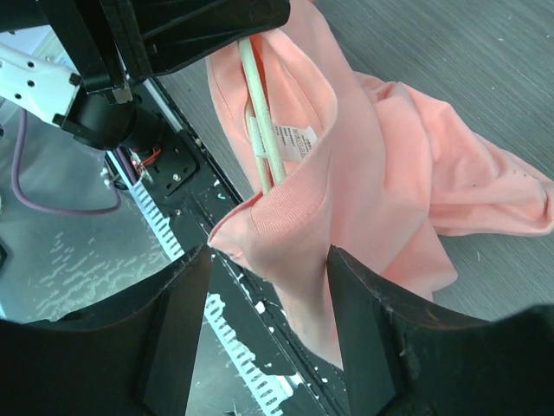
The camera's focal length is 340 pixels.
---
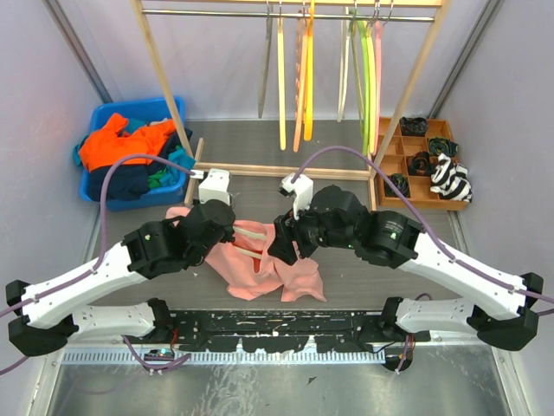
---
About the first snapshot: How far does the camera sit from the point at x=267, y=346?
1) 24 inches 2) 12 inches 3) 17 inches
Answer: 3
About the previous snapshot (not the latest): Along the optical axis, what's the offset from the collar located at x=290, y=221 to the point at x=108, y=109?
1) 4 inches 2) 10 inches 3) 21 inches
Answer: 2
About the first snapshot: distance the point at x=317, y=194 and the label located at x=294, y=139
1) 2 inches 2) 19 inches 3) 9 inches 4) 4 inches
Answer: 1
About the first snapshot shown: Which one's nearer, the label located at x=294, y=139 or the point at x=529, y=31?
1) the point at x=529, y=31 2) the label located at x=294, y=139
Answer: 2
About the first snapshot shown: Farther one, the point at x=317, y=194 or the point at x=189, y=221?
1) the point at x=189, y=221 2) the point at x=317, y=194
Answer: 1
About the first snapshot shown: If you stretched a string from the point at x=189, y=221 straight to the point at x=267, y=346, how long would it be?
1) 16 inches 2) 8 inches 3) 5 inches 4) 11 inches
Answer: 2
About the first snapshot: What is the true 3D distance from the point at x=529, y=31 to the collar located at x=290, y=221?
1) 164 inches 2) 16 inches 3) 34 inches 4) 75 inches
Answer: 2
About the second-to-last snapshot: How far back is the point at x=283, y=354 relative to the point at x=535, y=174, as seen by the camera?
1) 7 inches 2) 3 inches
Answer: 2
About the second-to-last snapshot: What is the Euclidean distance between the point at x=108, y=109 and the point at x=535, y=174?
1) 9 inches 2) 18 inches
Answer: 2
